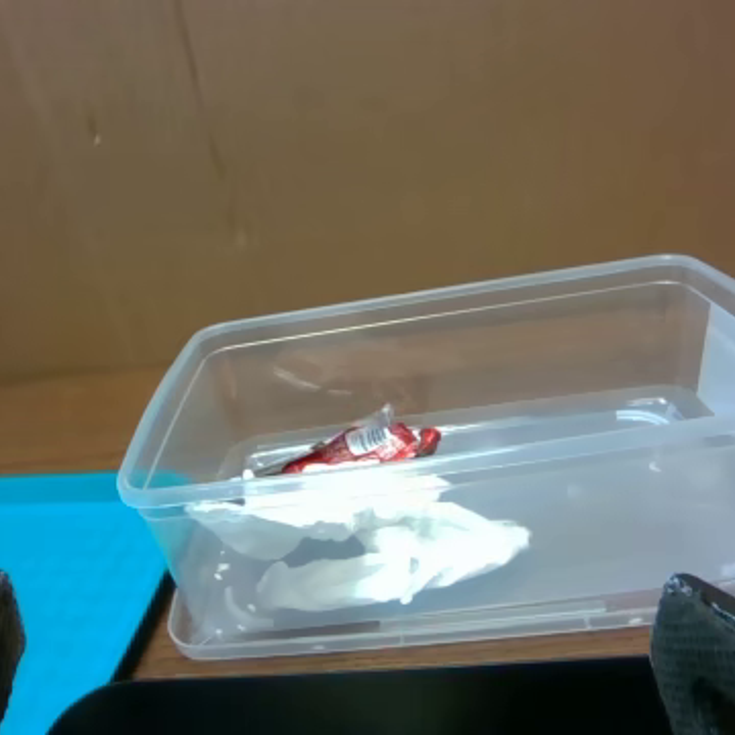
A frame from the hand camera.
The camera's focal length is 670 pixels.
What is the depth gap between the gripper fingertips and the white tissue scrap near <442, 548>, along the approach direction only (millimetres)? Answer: roughly 172 mm
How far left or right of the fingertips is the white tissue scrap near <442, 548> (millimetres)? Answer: right by 49 mm
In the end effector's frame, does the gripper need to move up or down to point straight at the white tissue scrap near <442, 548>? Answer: down
